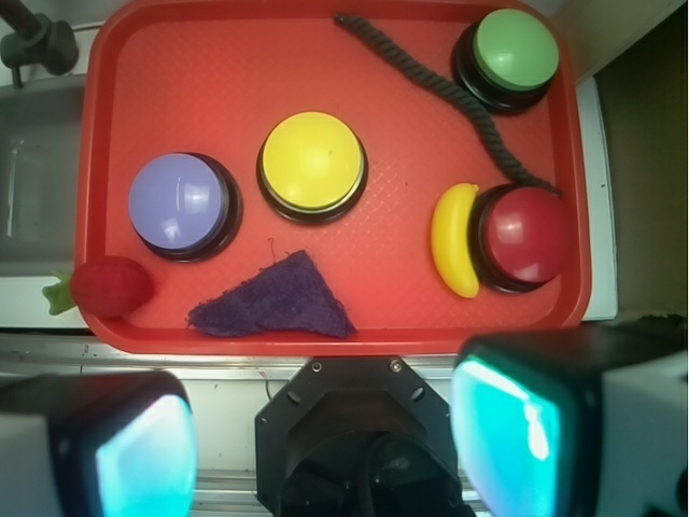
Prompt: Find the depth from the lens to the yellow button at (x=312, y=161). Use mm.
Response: Looks like 251 millimetres.

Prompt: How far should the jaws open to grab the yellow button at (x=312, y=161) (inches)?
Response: Looks like 2.8 inches.

